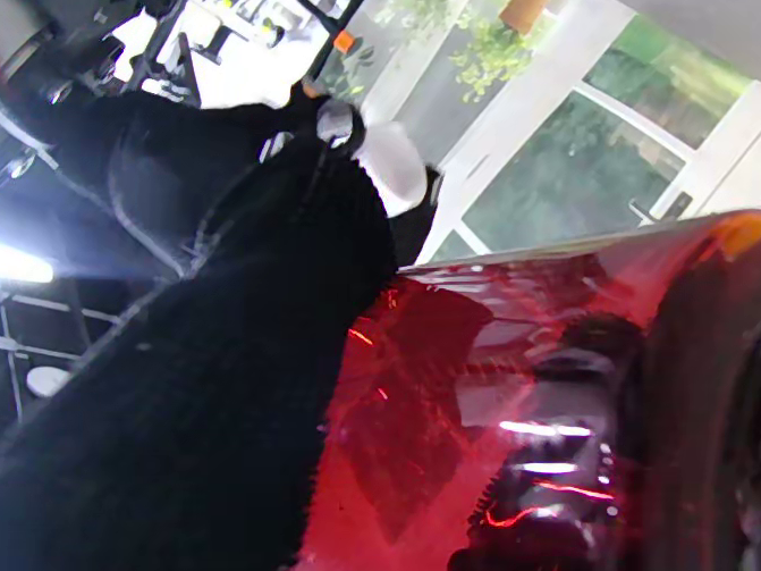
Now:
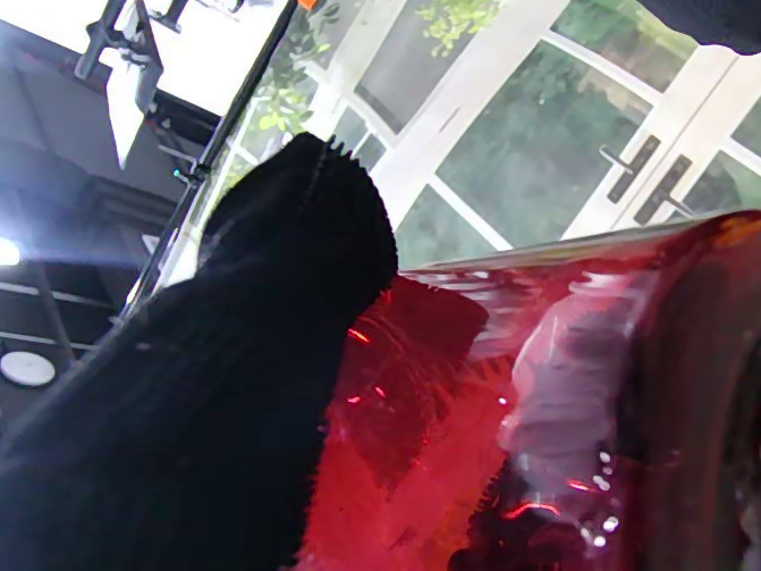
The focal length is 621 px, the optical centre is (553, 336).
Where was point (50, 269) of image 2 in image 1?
[82, 287]
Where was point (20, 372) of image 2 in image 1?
[45, 387]
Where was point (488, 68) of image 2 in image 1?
[518, 117]
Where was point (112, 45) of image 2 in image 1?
[153, 77]
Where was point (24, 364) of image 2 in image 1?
[49, 379]
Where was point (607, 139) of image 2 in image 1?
[637, 193]
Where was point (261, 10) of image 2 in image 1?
[299, 45]
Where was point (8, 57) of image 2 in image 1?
hidden
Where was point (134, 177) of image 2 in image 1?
hidden
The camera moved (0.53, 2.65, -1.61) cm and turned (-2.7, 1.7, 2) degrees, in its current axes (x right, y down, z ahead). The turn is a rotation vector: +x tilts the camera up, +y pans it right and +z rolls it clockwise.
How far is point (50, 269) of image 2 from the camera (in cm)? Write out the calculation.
Same point in image 1: (82, 287)
Lens distortion: small
Corrected for the turn = (82, 287) rotated by (2.7, -1.7, -2) degrees = (48, 273)
Disparity in y = 273 - 269 = 4 px, too small to triangulate
Depth ≈ 308.6 cm
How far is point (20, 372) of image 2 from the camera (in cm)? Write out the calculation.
Same point in image 1: (45, 387)
Lens distortion: small
Corrected for the turn = (45, 387) rotated by (2.7, -1.7, -2) degrees = (17, 377)
Disparity in y = 377 - 372 = 5 px, too small to triangulate
Depth ≈ 266.9 cm
